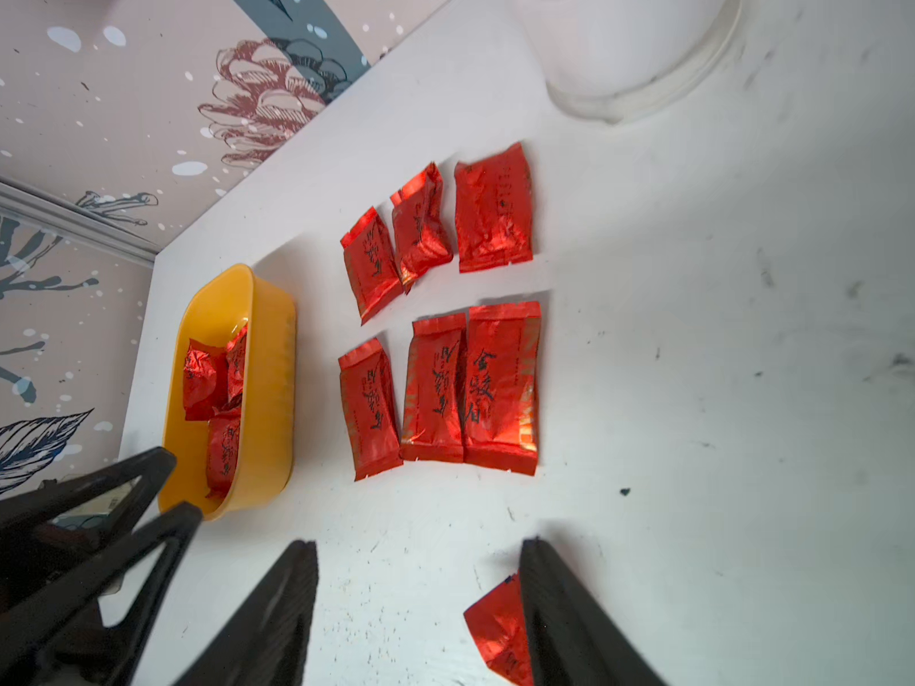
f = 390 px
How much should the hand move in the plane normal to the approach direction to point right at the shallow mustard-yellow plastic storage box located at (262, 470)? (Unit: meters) 0.140 meters left; 0.167 meters down
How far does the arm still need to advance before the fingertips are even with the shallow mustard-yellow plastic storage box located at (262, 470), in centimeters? 19.9 centimeters
